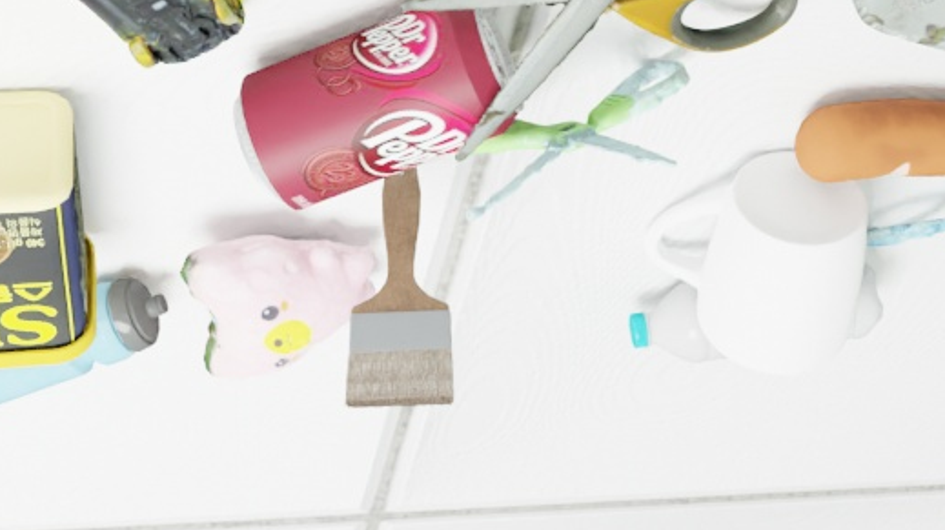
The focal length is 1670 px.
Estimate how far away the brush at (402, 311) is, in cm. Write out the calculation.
Opposite edges: (400, 174), (400, 406)
Actual span parallel to the image plane ≈ 10.3 cm
Span in pixels = 406 - 174 = 232 px
Depth = focal length × actual span / span in pixels = 1670 × 10.3 / 232 = 74.1 cm
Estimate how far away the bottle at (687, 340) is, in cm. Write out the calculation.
Opposite edges: (627, 326), (882, 307)
Actual span parallel to the image plane ≈ 14.0 cm
Span in pixels = √((882 - 627)² + (326 - 307)²) = 256 px
Depth = focal length × actual span / span in pixels = 1670 × 14.0 / 256 = 91.3 cm
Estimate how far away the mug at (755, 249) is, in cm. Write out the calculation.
Opposite edges: (636, 316), (877, 315)
Actual span parallel to the image plane ≈ 12.3 cm
Span in pixels = √((877 - 636)² + (316 - 315)²) = 241 px
Depth = focal length × actual span / span in pixels = 1670 × 12.3 / 241 = 85.2 cm
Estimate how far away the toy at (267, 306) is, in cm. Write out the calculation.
Opposite edges: (185, 285), (375, 285)
Actual span parallel to the image plane ≈ 9.4 cm
Span in pixels = 375 - 185 = 190 px
Depth = focal length × actual span / span in pixels = 1670 × 9.4 / 190 = 82.6 cm
